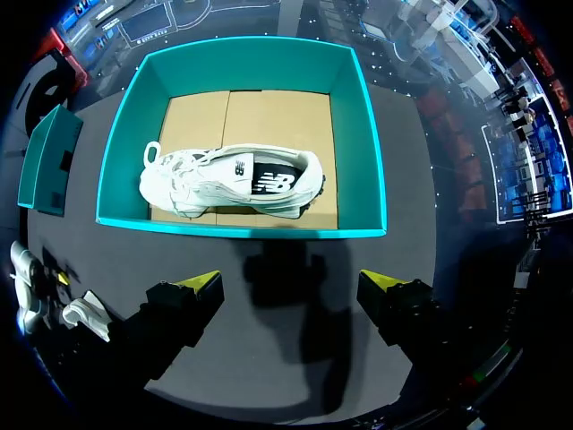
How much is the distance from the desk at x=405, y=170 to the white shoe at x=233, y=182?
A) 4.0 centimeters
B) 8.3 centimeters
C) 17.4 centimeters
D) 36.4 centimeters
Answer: D
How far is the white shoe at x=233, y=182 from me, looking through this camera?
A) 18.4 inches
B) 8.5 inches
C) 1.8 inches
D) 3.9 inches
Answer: B
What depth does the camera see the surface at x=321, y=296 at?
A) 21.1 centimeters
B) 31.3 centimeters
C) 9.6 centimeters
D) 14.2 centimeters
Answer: B
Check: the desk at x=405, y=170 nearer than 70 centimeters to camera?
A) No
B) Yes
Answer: B
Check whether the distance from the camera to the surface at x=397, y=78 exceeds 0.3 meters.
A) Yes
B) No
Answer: A
